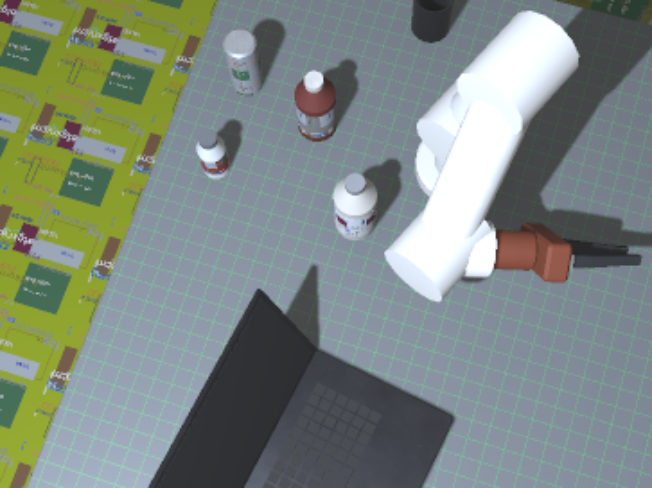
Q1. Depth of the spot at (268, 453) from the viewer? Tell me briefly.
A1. Somewhere near 4.8 feet.

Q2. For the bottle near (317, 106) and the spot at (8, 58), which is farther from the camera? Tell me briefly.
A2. The spot at (8, 58), I'd say.

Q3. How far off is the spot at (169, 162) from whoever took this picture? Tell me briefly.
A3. 5.4 feet, roughly.

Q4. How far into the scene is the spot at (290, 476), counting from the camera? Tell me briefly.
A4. 4.8 feet.

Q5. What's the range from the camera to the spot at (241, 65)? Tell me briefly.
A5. Roughly 5.2 feet from the viewpoint.

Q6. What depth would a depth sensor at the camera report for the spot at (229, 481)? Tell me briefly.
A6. Roughly 4.7 feet.

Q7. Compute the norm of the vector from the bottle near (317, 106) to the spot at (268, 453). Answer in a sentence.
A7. My estimate is 1.8 feet.

